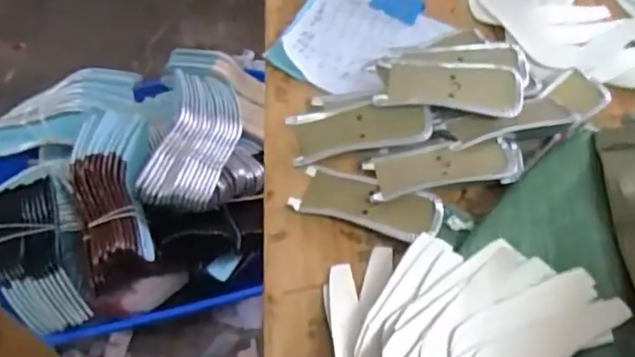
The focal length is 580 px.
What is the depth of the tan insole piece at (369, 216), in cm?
46.1
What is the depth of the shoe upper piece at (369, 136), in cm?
48.6
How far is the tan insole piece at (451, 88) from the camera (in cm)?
48.7
